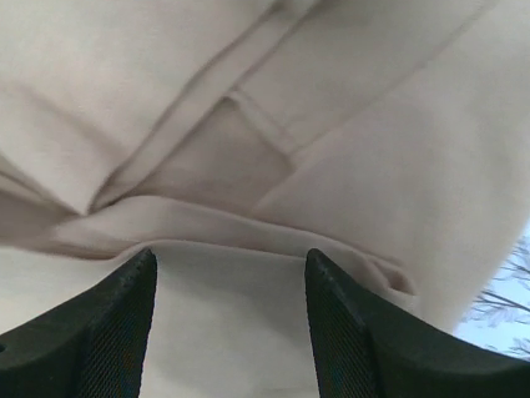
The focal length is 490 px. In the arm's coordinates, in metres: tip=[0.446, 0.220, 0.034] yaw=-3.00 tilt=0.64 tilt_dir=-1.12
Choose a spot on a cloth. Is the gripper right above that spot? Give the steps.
Cloth: pixel (85, 16)
Spot straight below the gripper: (229, 259)
Offset right in the image ≈ -0.051 m
Offset up in the image ≈ 0.072 m
Image right, in the arm's axes = (cos(yaw), sin(yaw)) = (cos(-3.00), sin(-3.00)) = (-0.990, -0.141)
Image up, in the arm's axes = (-sin(yaw), cos(yaw)) = (0.141, -0.990)
Move = offset right * image right + offset up * image up = -0.051 * (-0.990, -0.141) + 0.072 * (0.141, -0.990) = (0.061, -0.064) m
New position = tip + move = (0.446, 0.220) + (0.061, -0.064) = (0.507, 0.156) m
Length of the move = sqrt(0.061^2 + (-0.064)^2) = 0.088 m
Lined up (within 0.02 m)? 0.088 >= 0.02, so no
